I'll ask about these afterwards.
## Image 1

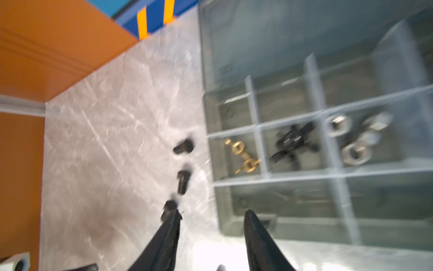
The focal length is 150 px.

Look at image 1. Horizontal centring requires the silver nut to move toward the left.
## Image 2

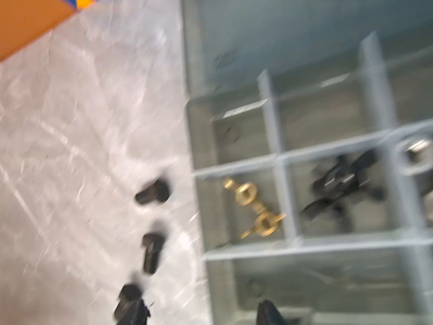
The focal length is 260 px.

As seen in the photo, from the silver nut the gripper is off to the left.
